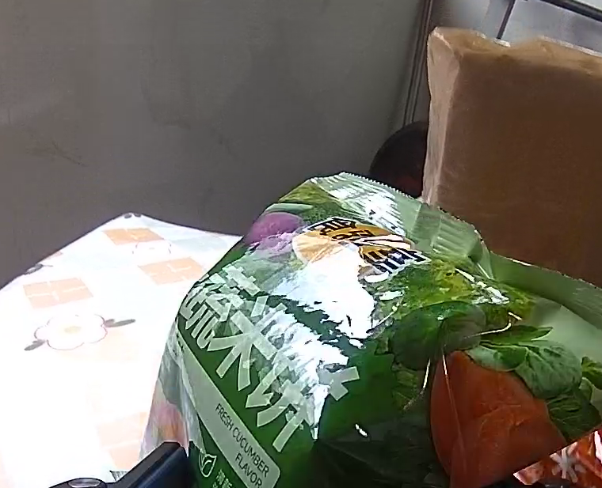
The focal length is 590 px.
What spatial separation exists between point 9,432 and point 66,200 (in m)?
0.90

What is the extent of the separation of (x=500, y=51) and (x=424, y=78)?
4.841 ft

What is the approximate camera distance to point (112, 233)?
62.8 centimetres

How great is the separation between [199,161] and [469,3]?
881 mm

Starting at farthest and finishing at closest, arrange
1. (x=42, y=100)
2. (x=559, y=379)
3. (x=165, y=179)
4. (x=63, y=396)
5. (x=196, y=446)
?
(x=165, y=179) > (x=42, y=100) > (x=63, y=396) > (x=196, y=446) > (x=559, y=379)

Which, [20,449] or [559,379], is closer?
[559,379]

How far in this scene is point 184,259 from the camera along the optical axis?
0.56 metres

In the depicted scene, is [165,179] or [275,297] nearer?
[275,297]

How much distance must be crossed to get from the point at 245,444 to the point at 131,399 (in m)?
0.27

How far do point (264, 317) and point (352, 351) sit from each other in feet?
0.08

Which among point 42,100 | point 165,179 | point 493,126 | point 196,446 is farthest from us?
point 165,179

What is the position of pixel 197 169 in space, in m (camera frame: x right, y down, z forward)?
(-0.233, -0.170, 1.329)

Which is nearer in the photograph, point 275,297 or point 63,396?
point 275,297

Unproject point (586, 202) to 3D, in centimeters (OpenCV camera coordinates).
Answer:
(14.0, -2.3, 27.0)

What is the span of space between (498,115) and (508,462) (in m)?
0.21

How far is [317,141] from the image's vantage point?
154.1cm

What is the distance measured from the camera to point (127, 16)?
1.09 meters

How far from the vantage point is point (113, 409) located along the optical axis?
33.9 cm

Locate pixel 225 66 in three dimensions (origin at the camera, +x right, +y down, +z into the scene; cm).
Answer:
(-17.0, -40.1, 129.2)

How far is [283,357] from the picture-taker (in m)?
0.11

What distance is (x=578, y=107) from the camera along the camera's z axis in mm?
256

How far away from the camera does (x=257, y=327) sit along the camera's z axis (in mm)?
118

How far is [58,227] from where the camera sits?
114.1cm
